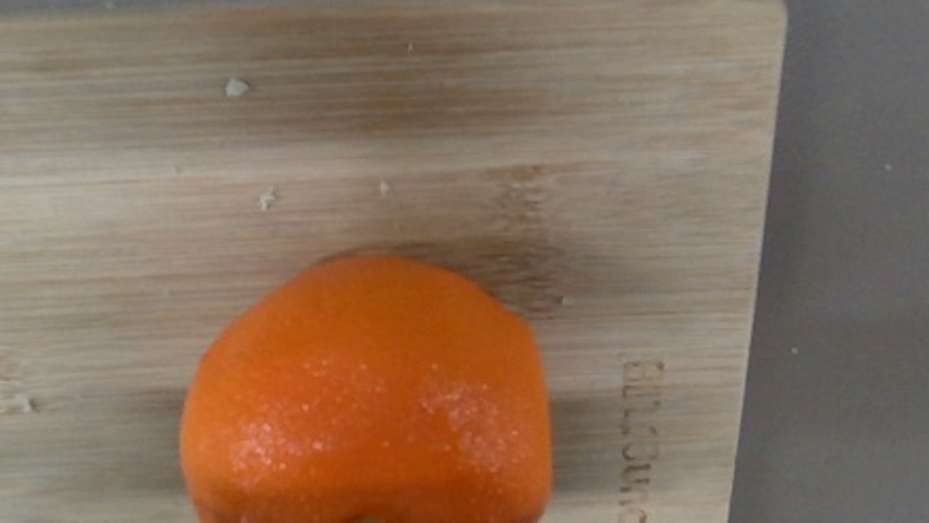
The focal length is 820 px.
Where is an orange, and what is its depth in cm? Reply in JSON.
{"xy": [365, 435], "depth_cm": 13.7}
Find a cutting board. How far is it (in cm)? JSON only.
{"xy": [7, 217], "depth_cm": 17.6}
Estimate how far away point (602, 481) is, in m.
0.208
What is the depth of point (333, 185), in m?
0.177
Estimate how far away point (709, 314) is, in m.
0.192
